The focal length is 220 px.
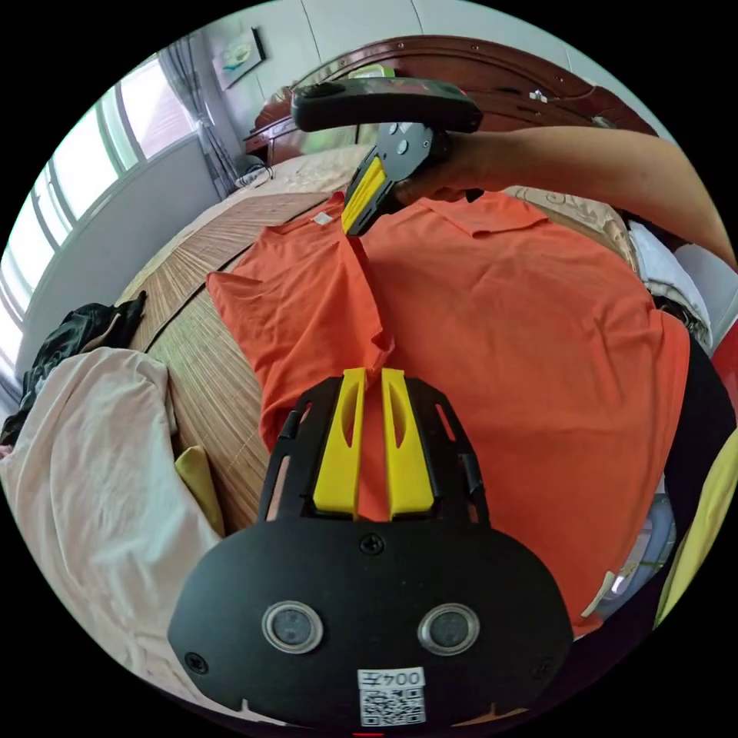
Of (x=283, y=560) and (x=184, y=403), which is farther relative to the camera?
(x=184, y=403)

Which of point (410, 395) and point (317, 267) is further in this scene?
point (317, 267)

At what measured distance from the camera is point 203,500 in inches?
5.76

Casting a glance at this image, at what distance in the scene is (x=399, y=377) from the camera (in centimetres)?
11.4

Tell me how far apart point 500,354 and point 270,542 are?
23.0 cm

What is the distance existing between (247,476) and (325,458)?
17.0 cm

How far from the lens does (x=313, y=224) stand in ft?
1.24

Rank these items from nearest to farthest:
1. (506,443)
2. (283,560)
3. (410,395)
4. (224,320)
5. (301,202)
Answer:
1. (283,560)
2. (410,395)
3. (506,443)
4. (224,320)
5. (301,202)

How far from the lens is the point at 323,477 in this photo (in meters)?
0.07

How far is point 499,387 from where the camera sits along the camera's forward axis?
7.22 inches

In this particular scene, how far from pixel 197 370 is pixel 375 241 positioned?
1.119 ft

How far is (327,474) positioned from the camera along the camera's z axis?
0.224 feet

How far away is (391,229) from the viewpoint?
0.33 metres

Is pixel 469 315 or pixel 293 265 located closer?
pixel 469 315

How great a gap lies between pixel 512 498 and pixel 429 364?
143mm

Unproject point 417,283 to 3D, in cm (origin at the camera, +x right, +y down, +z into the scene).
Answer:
(5.8, -11.9, 25.8)

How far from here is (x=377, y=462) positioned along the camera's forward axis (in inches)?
6.83

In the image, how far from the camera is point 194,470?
0.518ft

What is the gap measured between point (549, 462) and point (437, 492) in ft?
0.53

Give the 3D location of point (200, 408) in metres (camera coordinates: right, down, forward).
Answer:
(-0.222, 0.041, 0.226)

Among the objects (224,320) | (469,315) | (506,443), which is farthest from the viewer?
(224,320)

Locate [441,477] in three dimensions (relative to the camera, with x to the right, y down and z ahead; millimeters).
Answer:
(24, 35, 68)

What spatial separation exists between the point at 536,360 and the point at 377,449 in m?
0.18
